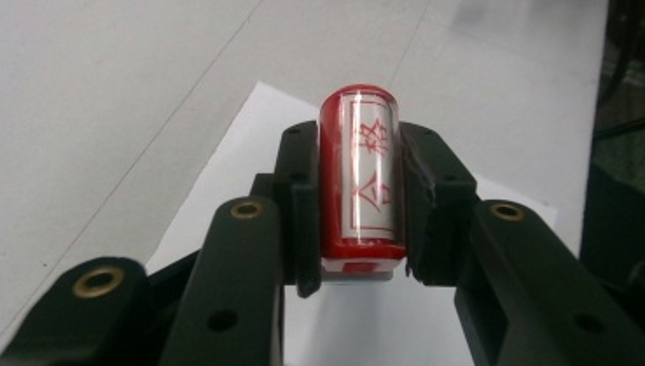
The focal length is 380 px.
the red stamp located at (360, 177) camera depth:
9.8cm
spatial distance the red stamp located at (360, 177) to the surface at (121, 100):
15.0cm
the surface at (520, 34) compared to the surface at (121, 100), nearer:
the surface at (121, 100)
